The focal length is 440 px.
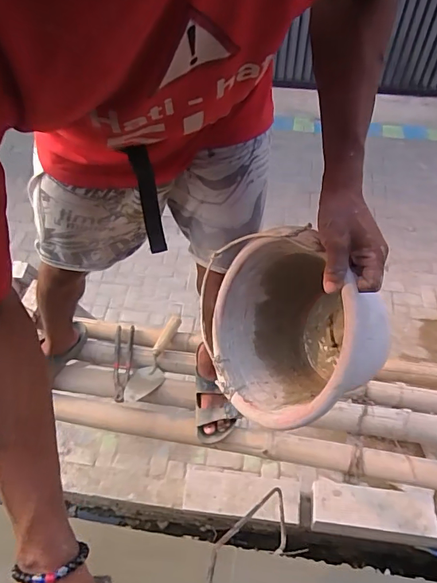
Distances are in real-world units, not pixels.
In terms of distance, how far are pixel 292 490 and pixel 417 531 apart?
0.592 m

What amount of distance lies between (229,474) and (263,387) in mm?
1816

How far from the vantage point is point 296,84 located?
2.697 ft

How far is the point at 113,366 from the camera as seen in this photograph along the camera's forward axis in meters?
1.145

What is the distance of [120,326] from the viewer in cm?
121.8

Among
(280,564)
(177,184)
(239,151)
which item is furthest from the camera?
(177,184)

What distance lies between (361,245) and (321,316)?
0.782 ft

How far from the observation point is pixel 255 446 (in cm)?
104.1

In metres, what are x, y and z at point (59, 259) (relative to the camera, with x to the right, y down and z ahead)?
(-0.269, -0.055, 0.743)

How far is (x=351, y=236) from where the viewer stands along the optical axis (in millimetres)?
460

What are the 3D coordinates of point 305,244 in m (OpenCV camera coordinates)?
(0.105, -0.057, 0.531)

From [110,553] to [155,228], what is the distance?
396mm

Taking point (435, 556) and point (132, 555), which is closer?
point (132, 555)

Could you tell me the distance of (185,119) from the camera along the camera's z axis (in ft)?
1.291

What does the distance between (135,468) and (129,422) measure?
1373 millimetres

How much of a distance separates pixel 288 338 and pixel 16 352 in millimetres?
421

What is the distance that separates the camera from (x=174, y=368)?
1168 mm

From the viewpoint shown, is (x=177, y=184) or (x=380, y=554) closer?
(x=177, y=184)

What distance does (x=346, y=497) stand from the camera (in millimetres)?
2140

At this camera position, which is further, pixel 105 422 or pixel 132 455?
pixel 132 455

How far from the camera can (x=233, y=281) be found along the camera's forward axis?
0.649m

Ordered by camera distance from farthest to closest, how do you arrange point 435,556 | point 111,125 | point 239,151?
point 435,556 > point 239,151 > point 111,125

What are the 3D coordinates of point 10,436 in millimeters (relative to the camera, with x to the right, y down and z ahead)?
(-178, 124, 375)
